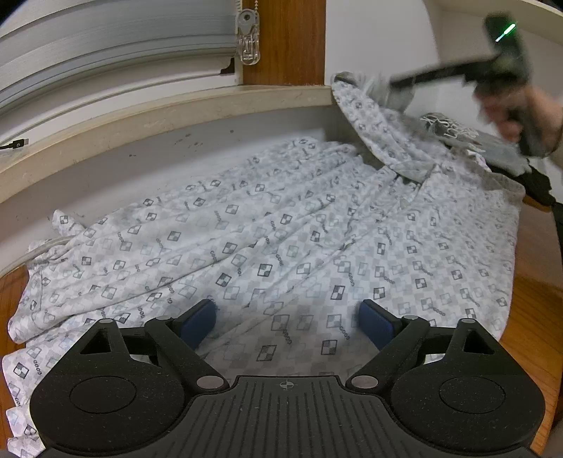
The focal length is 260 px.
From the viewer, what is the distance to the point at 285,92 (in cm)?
29.6

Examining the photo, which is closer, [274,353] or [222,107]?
[274,353]

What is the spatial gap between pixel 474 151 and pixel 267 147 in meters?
0.41

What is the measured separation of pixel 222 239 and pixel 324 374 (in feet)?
0.41

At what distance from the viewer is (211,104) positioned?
9.53 inches

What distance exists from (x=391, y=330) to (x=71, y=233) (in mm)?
274

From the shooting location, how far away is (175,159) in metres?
0.28

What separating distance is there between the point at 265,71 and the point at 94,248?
0.32 metres

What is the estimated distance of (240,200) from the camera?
0.25m

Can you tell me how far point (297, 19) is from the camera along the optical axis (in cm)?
26.7

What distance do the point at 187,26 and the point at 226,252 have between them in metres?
0.32

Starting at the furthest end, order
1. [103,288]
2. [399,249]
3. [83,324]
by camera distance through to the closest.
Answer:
[399,249] > [103,288] > [83,324]

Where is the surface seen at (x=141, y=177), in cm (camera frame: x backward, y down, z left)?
(-26.2, -7.1, 16.6)

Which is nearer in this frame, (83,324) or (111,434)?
(111,434)

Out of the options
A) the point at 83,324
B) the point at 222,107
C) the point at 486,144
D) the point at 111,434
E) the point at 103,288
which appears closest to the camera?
the point at 111,434

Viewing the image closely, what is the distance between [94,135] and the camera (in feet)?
0.57

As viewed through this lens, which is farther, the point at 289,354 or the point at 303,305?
the point at 303,305

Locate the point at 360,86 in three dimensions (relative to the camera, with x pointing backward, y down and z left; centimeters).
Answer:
(-34.9, -23.5, -11.1)

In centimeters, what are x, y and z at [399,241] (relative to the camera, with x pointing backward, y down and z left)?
(-21.8, 0.1, -9.8)

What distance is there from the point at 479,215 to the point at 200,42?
43.5 cm

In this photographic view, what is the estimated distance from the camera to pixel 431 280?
7.14 inches

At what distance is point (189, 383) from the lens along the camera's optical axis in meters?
0.06

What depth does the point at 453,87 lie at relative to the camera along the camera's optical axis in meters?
0.63
